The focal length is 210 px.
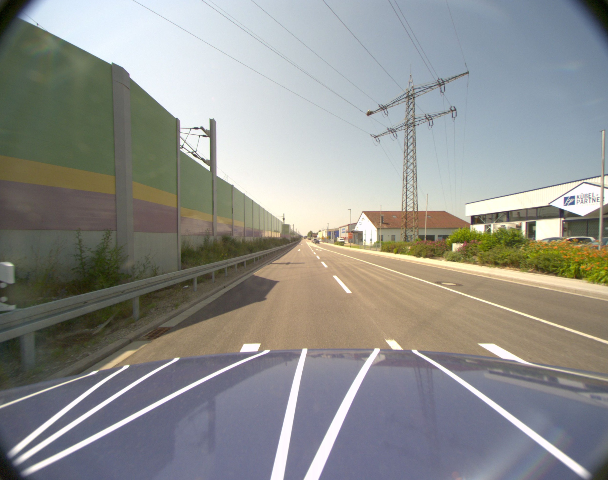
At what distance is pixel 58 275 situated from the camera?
496 centimetres

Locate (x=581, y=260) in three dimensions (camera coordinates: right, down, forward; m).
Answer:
(10.21, 0.67, 7.90)

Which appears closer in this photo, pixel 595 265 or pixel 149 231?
pixel 149 231

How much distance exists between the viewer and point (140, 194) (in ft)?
22.0

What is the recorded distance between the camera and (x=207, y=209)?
47.2 ft

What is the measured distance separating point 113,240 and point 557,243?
18729 millimetres

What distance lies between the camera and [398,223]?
4600 centimetres

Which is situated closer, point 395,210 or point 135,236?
point 135,236

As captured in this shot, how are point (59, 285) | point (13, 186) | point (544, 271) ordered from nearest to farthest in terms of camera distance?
point (13, 186) → point (59, 285) → point (544, 271)

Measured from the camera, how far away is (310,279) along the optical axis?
9013 millimetres

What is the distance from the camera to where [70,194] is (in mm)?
5175

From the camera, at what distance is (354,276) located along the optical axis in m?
9.41

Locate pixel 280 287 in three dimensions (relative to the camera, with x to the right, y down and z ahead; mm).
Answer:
(-879, 1637, 7704)

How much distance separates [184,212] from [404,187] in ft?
122

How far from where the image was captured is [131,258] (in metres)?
6.32

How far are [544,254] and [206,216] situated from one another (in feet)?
59.0

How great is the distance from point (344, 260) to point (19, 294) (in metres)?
14.7

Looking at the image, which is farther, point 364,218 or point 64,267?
point 364,218

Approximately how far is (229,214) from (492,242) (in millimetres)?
18600

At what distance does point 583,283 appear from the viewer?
25.0ft

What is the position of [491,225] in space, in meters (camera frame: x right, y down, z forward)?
(27.90, -2.58, 32.05)

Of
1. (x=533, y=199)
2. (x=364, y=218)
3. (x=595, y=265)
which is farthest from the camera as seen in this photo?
(x=364, y=218)

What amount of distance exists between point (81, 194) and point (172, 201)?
297 cm
